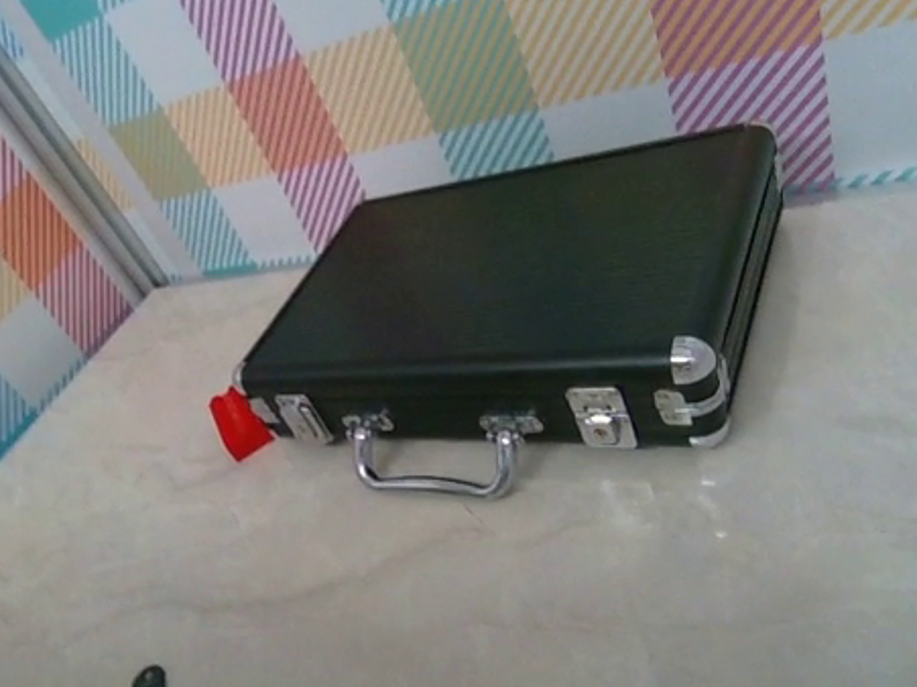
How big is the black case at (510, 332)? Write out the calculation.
Real size ≈ 31.7 cm
Opposite edges: (230, 390), (763, 280)
Size in the image = √((763 - 230)² + (390 - 280)²) = 544 px
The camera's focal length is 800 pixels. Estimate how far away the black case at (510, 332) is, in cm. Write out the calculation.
Distance = focal length · real size / size in the image = 800 · 31.7 / 544 = 46.6 cm
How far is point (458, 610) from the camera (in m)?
0.391
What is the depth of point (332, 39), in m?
0.600
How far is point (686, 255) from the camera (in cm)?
39.3
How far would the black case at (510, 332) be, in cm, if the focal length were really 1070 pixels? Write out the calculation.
Distance = focal length · real size / size in the image = 1070 · 31.7 / 544 = 62.4 cm
